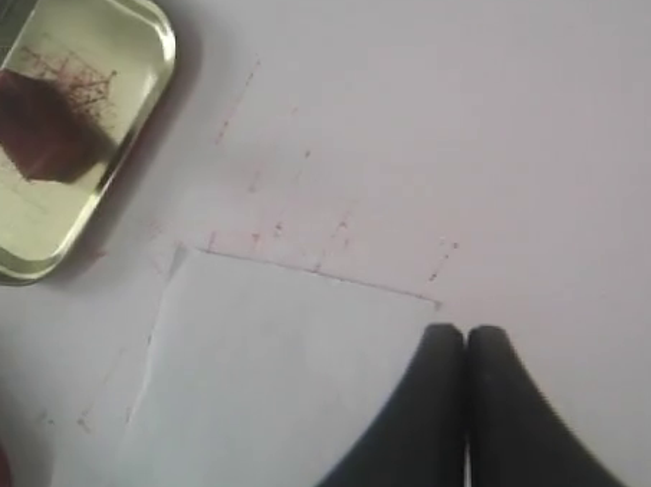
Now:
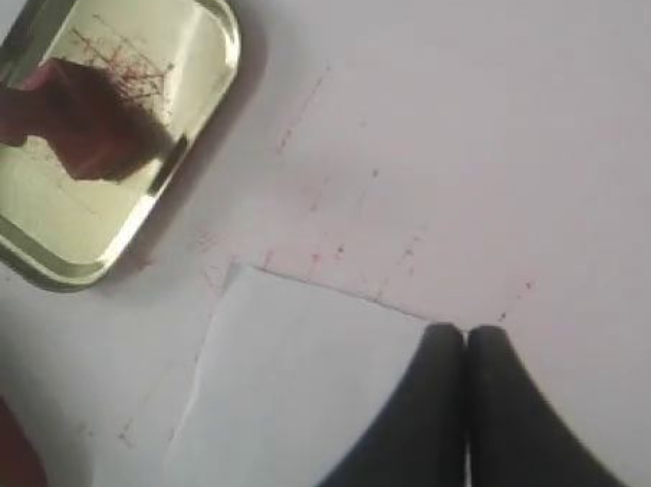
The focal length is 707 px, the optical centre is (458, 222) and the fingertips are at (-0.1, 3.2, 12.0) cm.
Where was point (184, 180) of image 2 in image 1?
[129, 175]
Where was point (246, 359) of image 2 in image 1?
[196, 338]
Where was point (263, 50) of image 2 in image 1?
[199, 53]
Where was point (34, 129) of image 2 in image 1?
out of view
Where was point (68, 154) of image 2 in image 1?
[21, 156]
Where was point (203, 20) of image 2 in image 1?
[142, 30]
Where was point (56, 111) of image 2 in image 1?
[8, 116]
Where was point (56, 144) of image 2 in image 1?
[11, 149]
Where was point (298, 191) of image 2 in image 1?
[237, 176]
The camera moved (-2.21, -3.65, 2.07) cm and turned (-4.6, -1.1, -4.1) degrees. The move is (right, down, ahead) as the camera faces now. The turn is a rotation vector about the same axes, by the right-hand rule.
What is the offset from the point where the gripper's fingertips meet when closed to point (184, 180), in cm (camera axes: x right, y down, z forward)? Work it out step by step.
Same point in image 1: (129, 175)
Lens distortion: small
With the camera's turn undone = (129, 175) rotated by (4.6, 1.1, 4.1) degrees = (148, 95)
Disparity in y = 95 − 180 = -85 px
Pixels from centre = 95 − 222 = -127 px
Depth = (focal length × move down − pixels from centre × move ahead) / disparity = (707 × (-3.65) − (-127) × 2.07) / (-85) = (-2580.55 − (-262.89)) / (-85) = -2317.66 / (-85) = 27.3 cm
Right of the camera = (x − centre x) × depth / focal length = (184 − 458) × 27.3 / 707 = -10.6 cm
Down from the camera = (y − centre y) × depth / focal length = (180 − 222) × 27.3 / 707 = -1.6 cm
From the fingertips = (right, down, depth) − fingertips = (-10.6, -1.6, 27.3) − (-0.1, 3.2, 12.0) = (-10.5, -4.8, 15.3) cm
Would the fingertips close on that exact spot? no
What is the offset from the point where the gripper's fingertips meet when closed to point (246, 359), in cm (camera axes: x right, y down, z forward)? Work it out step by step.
Same point in image 1: (196, 338)
Lens distortion: small
With the camera's turn undone = (196, 338) rotated by (4.6, 1.1, 4.1) degrees = (208, 262)
Disparity in y = 262 − 359 = -97 px
Pixels from centre = 262 − 222 = 40 px
Depth = (focal length × move down − pixels from centre × move ahead) / disparity = (707 × (-3.65) − 40 × 2.07) / (-97) = (-2580.55 − 82.8) / (-97) = -2663.35 / (-97) = 27.5 cm
Right of the camera = (x − centre x) × depth / focal length = (246 − 458) × 27.5 / 707 = -8.2 cm
Down from the camera = (y − centre y) × depth / focal length = (359 − 222) × 27.5 / 707 = 5.3 cm
From the fingertips = (right, down, depth) − fingertips = (-8.2, 5.3, 27.5) − (-0.1, 3.2, 12.0) = (-8.1, 2.1, 15.5) cm
Would the fingertips close on that exact spot? no
